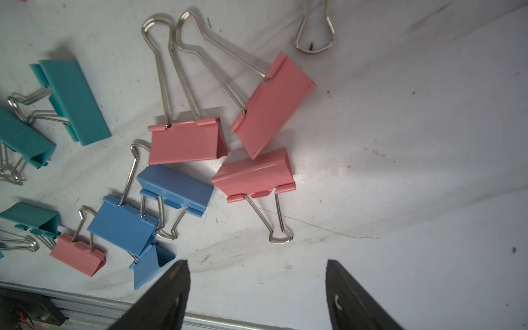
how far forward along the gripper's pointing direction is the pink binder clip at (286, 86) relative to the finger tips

4.1 cm.

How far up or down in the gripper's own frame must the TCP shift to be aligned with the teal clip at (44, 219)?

Down 4.4 cm.

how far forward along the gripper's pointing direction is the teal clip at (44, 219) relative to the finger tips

8.2 cm.

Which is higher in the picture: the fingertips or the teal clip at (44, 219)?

The teal clip at (44, 219).

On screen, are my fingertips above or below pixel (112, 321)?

Above.

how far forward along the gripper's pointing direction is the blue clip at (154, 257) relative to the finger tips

5.9 cm.

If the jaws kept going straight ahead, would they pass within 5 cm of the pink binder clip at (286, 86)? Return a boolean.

False

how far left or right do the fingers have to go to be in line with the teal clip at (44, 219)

Left 22.0 cm.

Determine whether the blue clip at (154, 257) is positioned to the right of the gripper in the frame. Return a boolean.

False

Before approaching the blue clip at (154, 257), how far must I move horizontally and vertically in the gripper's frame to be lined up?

Left 9.9 cm / down 6.6 cm.

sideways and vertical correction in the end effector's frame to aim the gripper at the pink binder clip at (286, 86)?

Right 1.5 cm / up 7.9 cm.

